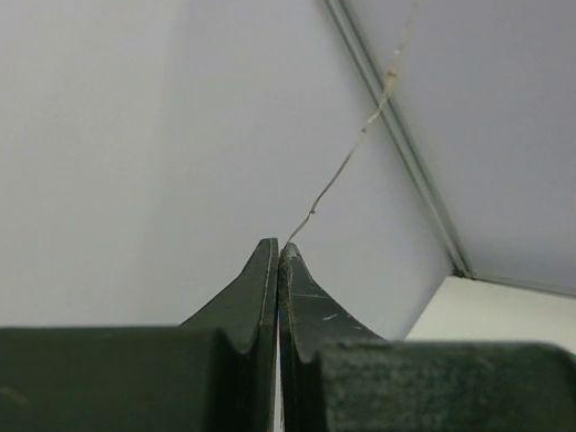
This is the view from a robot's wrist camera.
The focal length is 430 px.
range delta the surface at column 299, row 141 minus the surface at column 88, row 152: 19 cm
nearer of the surface at column 487, row 216 and the surface at column 41, row 225: The surface at column 41, row 225
the surface at column 487, row 216–the surface at column 429, row 157 distance: 15 cm
